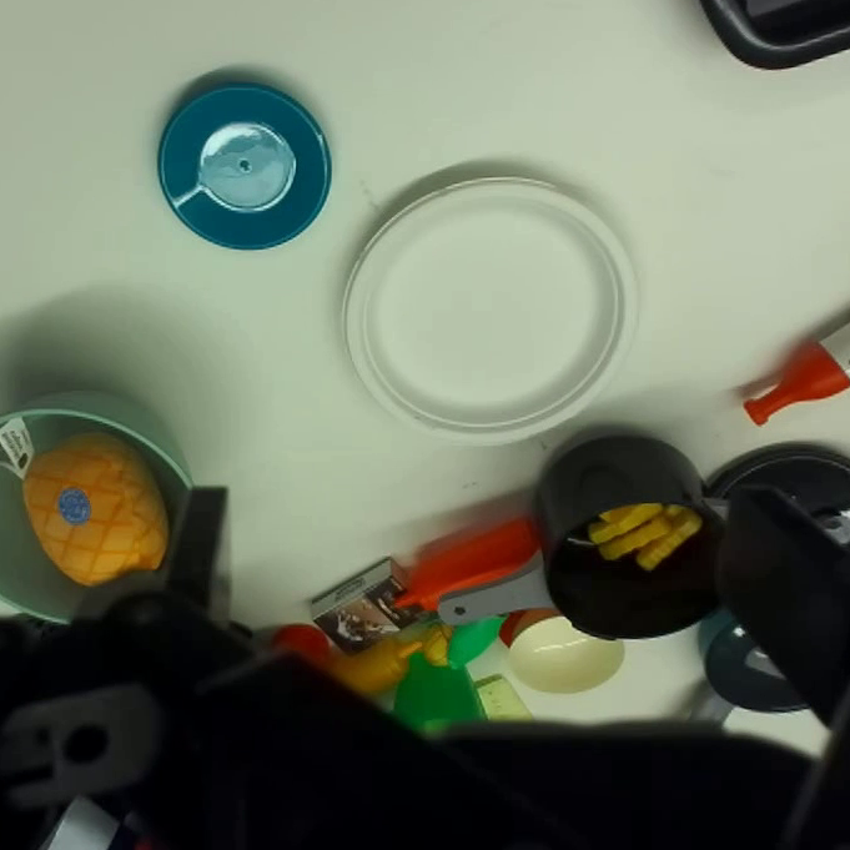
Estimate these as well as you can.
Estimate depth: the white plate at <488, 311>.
Relative to the camera, the white plate at <488, 311> sits at a depth of 564 millimetres.
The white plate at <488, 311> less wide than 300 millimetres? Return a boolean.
true
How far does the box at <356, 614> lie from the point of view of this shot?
The distance between the camera and the box at <356, 614> comes out to 677 millimetres.
